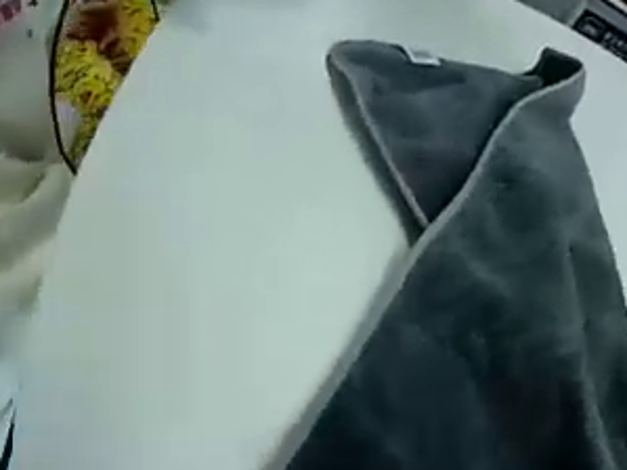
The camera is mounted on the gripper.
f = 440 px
> Depth comparison between the spot at pixel (382, 349) and the spot at pixel (254, 166): which is farther?
spot at pixel (254, 166)
> What's the depth to the spot at pixel (602, 296)? [centimeters] Digits only.
27.5
> Give the 3D distance separating the spot at pixel (602, 296) and the spot at pixel (254, 166). [centimeters] Digits only.
26.6
